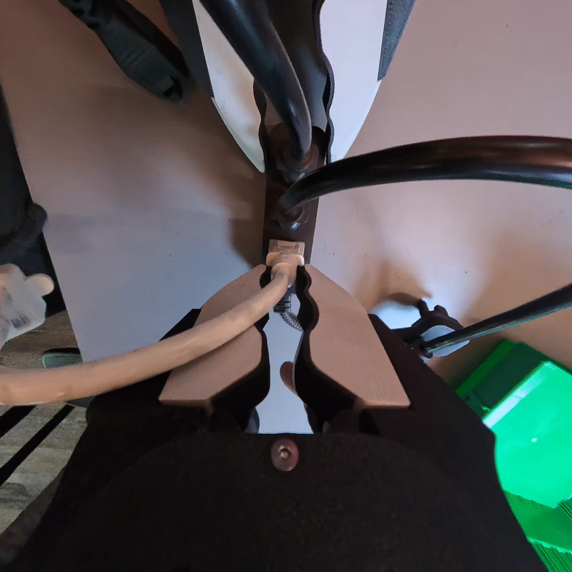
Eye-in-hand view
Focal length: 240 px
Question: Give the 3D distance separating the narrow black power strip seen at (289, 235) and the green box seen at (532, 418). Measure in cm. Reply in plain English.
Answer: Going straight from the narrow black power strip seen at (289, 235) to the green box seen at (532, 418) covers 34.9 centimeters.

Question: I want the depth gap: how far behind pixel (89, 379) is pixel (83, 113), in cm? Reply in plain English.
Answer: The difference in camera distance, pixel (83, 113) minus pixel (89, 379), is 11.4 centimeters.

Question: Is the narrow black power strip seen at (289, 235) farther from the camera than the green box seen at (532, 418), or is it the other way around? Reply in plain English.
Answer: Comparing the narrow black power strip seen at (289, 235) with the green box seen at (532, 418), the object at greater depth is the green box.

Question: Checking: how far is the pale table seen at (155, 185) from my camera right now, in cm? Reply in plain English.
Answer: The camera is separated from the pale table seen at (155, 185) by 19.0 centimeters.

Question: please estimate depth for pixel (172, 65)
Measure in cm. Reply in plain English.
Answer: The picture puts pixel (172, 65) at a depth of 14.1 centimeters.

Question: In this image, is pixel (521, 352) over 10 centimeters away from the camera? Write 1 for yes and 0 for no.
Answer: 1

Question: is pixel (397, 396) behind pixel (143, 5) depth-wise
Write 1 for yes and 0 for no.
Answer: 0

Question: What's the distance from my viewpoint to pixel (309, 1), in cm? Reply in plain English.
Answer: The depth of pixel (309, 1) is 14.9 centimeters.

